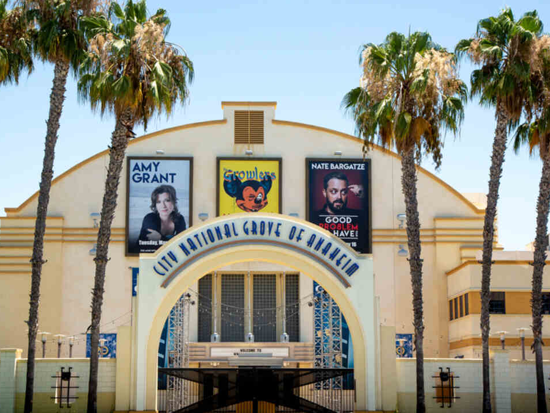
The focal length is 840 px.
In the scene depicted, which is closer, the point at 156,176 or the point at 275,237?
the point at 275,237

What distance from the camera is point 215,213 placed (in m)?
46.0

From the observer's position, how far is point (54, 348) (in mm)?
44338

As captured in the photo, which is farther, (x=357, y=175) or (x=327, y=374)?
(x=357, y=175)

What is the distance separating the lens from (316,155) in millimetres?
47077

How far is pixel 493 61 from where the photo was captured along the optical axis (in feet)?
102

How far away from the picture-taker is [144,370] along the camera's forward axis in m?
29.5

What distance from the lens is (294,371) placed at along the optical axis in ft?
98.3

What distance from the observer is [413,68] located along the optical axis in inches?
1211

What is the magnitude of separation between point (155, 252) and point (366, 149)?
9614 mm

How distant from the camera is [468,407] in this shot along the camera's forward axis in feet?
102

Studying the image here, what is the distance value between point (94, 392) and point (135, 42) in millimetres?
12376

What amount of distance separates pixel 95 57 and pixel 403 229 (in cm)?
2220

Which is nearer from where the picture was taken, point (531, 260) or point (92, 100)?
point (92, 100)

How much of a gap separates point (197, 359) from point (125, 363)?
48.3 ft

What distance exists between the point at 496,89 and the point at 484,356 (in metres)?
9.53

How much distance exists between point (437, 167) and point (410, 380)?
7869 mm

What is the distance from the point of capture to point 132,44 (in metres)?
29.9

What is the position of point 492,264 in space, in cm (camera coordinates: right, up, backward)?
(1094, -293, -4246)

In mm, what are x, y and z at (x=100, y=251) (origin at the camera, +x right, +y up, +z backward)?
(-6205, -1607, -29806)

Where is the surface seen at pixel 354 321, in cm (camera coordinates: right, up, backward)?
(288, -419, -3057)
